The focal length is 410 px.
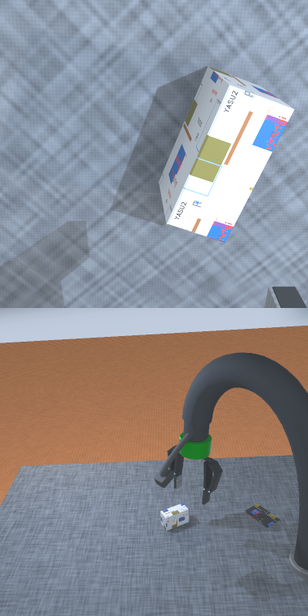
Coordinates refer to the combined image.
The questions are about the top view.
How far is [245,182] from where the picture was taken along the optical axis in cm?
19.3

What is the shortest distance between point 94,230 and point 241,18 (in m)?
0.150

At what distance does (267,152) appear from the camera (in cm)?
18.8

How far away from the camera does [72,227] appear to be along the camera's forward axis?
0.829 feet

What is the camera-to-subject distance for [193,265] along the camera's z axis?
0.883 feet

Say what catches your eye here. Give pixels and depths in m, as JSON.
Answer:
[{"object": "box", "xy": [220, 154], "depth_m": 0.187}]

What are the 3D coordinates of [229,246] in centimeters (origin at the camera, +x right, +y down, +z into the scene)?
(4.8, 6.0, 26.6)

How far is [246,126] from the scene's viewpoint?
0.183 m

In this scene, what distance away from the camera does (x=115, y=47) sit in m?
0.215

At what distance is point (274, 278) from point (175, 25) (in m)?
0.176

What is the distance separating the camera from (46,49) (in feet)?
0.699

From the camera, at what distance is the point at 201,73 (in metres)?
0.224

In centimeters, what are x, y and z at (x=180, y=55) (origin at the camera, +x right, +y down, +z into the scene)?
(1.4, -5.2, 21.9)

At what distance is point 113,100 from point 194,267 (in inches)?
4.82
